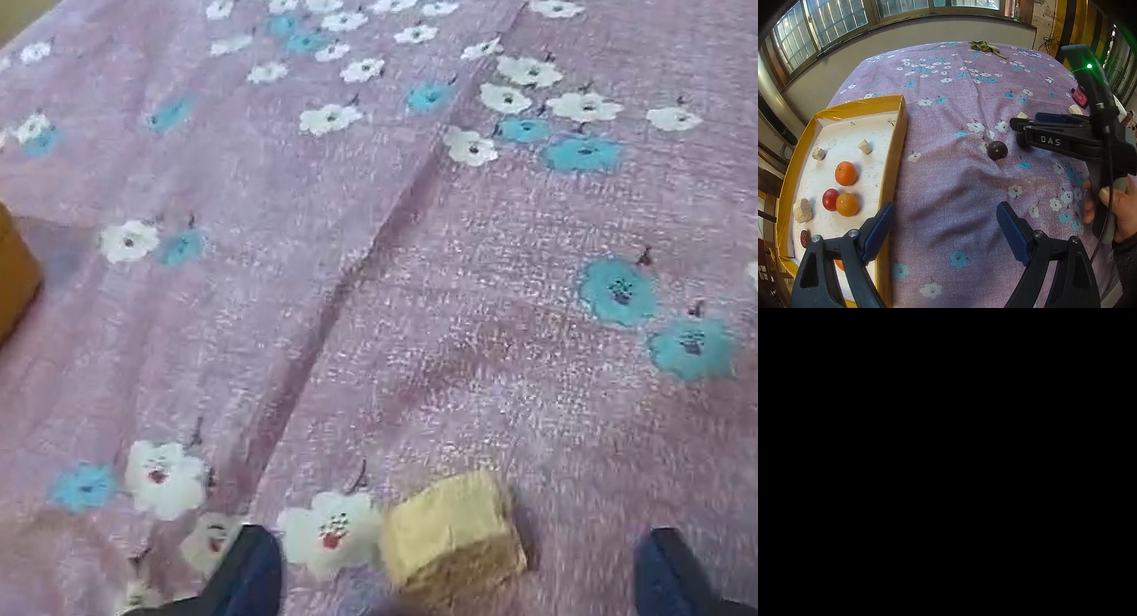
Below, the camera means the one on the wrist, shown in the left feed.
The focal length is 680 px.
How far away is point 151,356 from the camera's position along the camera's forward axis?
0.653ft

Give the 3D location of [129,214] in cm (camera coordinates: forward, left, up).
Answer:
(25.6, 9.9, 3.8)

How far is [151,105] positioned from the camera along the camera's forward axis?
313 millimetres

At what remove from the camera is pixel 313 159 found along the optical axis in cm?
25.0

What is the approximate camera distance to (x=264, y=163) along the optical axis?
25.5cm

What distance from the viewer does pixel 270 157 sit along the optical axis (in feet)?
0.846

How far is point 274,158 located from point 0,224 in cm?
10.6

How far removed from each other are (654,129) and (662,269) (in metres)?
0.074

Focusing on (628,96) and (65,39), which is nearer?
(628,96)

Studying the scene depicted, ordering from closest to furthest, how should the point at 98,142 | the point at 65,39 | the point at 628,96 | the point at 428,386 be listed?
the point at 428,386 → the point at 628,96 → the point at 98,142 → the point at 65,39

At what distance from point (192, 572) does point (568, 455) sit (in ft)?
0.307

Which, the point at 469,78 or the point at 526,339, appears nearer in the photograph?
the point at 526,339

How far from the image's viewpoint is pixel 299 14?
13.62 inches

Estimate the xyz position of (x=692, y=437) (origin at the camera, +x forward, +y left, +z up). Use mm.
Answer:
(146, -74, -30)

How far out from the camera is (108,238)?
24.8 cm

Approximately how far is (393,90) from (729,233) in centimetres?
15.0

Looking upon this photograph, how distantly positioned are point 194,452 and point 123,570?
0.119 feet

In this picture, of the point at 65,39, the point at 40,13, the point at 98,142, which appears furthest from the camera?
the point at 40,13

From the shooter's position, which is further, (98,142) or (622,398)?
(98,142)

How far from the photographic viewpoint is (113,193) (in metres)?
0.268

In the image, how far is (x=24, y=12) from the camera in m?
1.549

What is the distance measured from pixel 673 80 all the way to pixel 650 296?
0.123 m

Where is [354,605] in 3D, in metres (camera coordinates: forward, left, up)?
(0.137, 0.006, -0.064)
